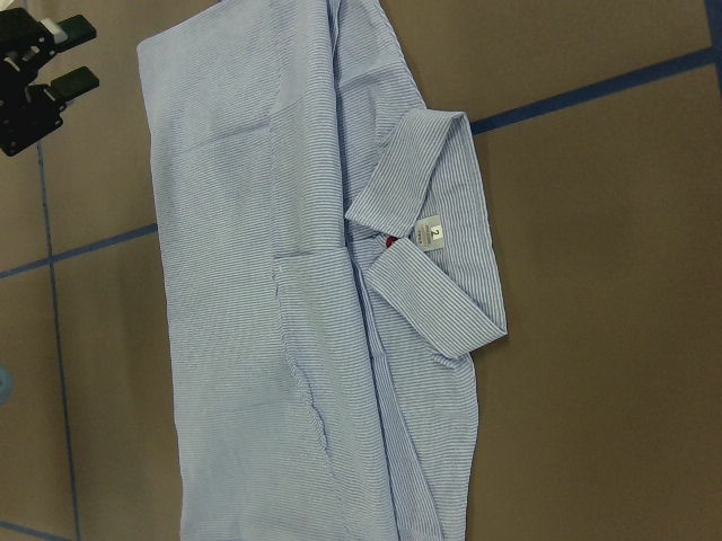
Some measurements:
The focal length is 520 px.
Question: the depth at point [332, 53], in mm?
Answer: It's about 449mm away.

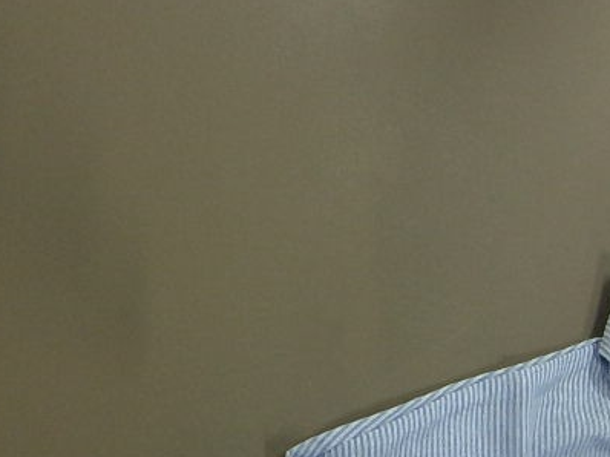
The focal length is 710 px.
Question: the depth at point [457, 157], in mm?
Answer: It's about 309mm away.

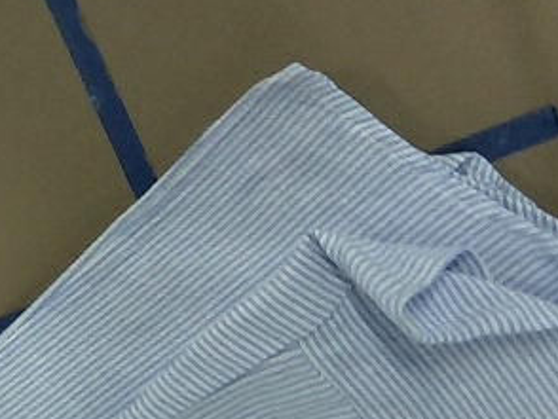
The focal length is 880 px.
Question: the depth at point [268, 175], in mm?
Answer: It's about 267mm away.

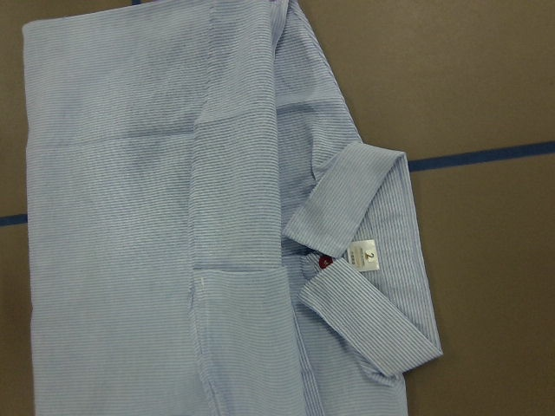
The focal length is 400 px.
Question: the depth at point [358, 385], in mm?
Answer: It's about 323mm away.

